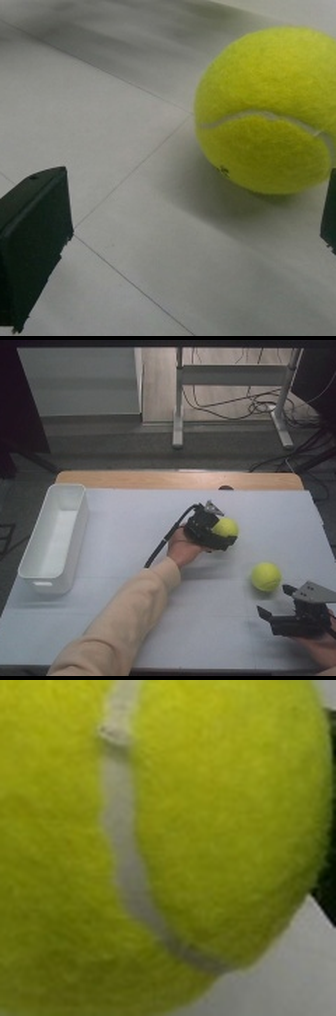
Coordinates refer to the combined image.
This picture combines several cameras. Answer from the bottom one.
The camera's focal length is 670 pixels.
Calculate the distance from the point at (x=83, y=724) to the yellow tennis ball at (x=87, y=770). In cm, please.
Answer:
0.5
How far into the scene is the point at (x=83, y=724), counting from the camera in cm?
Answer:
7.2
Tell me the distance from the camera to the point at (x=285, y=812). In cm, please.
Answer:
8.4
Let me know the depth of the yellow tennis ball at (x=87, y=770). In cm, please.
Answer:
7.3
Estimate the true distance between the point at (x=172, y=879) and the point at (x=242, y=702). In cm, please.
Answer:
2.2
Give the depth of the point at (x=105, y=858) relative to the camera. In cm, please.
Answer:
7.6
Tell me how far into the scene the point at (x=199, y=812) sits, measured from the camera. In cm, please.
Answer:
7.7
